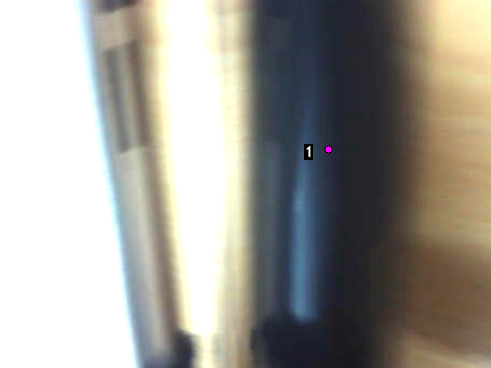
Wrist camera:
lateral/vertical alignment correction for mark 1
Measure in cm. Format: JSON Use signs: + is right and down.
{"right_cm": 1.1, "down_cm": -2.4}
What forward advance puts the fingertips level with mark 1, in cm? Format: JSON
{"answer_cm": 3.6}
